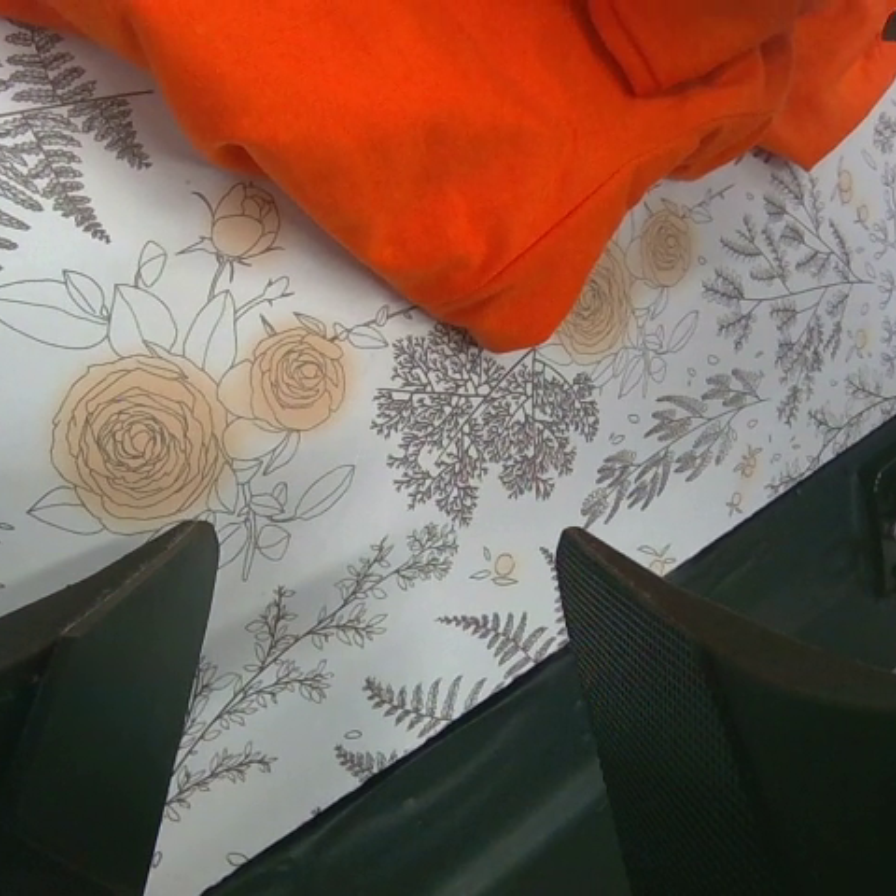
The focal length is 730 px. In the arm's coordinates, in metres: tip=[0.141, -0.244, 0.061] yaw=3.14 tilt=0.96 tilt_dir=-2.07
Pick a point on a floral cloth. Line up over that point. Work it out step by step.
Floral cloth: at (84, 340)
Where the gripper would land: (283, 514)
Gap right in the image: about -0.046 m
Gap up in the image: about 0.042 m
Image right, in the arm's axes = (cos(yaw), sin(yaw)) = (cos(3.14), sin(3.14)) = (-1.000, 0.002)
Image up, in the arm's axes = (-sin(yaw), cos(yaw)) = (-0.002, -1.000)
Move = gap right * image right + gap up * image up = -0.046 * (-1.000, 0.002) + 0.042 * (-0.002, -1.000) = (0.046, -0.042) m
New position = tip + move = (0.141, -0.244) + (0.046, -0.042) = (0.187, -0.286) m
Length of the move = sqrt(0.046^2 + (-0.042)^2) = 0.062 m
Lined up before moving (within 0.02 m)? 0.062 >= 0.02, so no
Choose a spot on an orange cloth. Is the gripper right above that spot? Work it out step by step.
Orange cloth: at (473, 140)
Where the gripper would land: (283, 514)
Gap right in the image: about 0.033 m
Gap up in the image: about 0.089 m
Image right, in the arm's axes = (cos(yaw), sin(yaw)) = (cos(3.14), sin(3.14)) = (-1.000, 0.002)
Image up, in the arm's axes = (-sin(yaw), cos(yaw)) = (-0.002, -1.000)
Move = gap right * image right + gap up * image up = 0.033 * (-1.000, 0.002) + 0.089 * (-0.002, -1.000) = (-0.033, -0.089) m
New position = tip + move = (0.141, -0.244) + (-0.033, -0.089) = (0.108, -0.333) m
Length of the move = sqrt((-0.033)^2 + (-0.089)^2) = 0.095 m
Lined up (within 0.02 m)? 0.095 >= 0.02, so no
